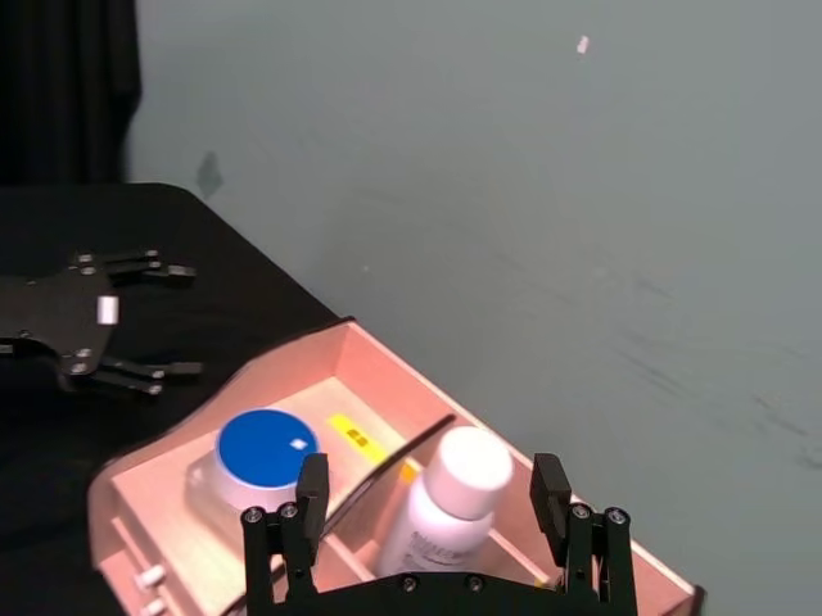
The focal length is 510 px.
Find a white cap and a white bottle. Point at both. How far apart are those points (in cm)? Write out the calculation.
White cap: pixel (469, 471), depth ≈ 21.8 cm
White bottle: pixel (443, 522), depth ≈ 22.7 cm
Difference across the image ≈ 2.8 cm
Depth difference = 22.7 - 21.8 = 0.9 cm
Straight-line distance = √(difference across the image² + depth difference²) = √(2.8² + 0.9²) = 2.9 cm
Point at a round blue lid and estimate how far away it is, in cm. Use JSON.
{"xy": [263, 445], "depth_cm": 26.0}
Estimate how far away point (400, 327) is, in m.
0.582
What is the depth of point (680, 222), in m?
0.369
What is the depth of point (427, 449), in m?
0.317
